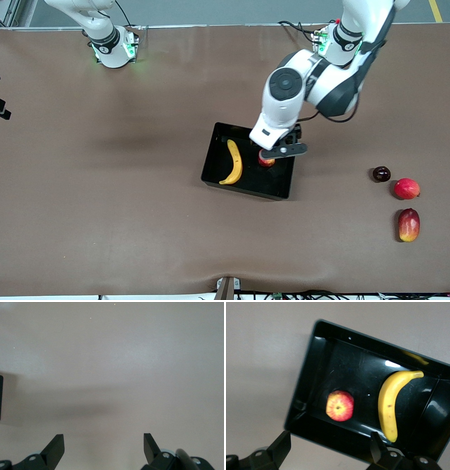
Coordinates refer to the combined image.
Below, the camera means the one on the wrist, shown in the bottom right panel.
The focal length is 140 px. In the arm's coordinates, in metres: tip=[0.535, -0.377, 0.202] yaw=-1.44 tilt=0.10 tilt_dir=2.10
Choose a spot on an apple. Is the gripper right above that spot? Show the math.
Apple: at (340, 406)
Spot straight below the gripper: (340, 407)
Gap right in the image ≈ 0.000 m
Gap up in the image ≈ 0.001 m
Image right, in the arm's axes = (cos(yaw), sin(yaw)) = (cos(-1.44), sin(-1.44)) = (0.130, -0.991)
Image up, in the arm's axes = (-sin(yaw), cos(yaw)) = (0.991, 0.130)
Move = gap right × image right + gap up × image up = 0.000 × (0.130, -0.991) + 0.001 × (0.991, 0.130) = (0.001, 0.000) m
New position = tip + move = (0.535, -0.377) + (0.001, 0.000) = (0.536, -0.377) m
Distance to move = √(0.001² + 0.000²) = 0.001 m
Lined up (within 0.02 m)? 0.001 < 0.02, so yes
